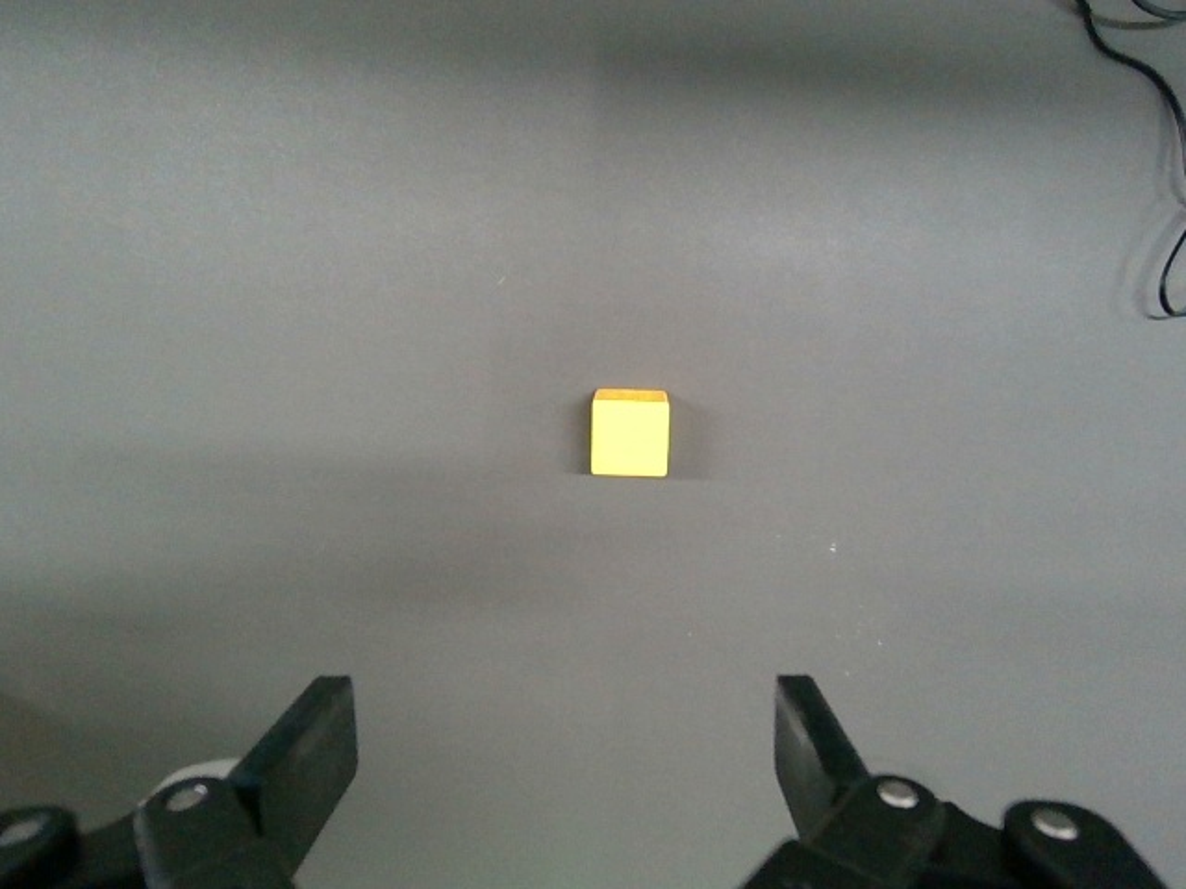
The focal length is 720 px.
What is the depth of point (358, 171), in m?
0.485
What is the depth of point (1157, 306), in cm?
49.1
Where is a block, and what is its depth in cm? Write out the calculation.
Pixel: (630, 432)
Endpoints: (590, 433), (669, 433)
Apparent size = 669 - 590 = 79 px
Real size ≈ 5.2 cm
Depth = focal length * real size / apparent size = 720 * 5.2 / 79 = 47.4 cm
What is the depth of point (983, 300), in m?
0.493
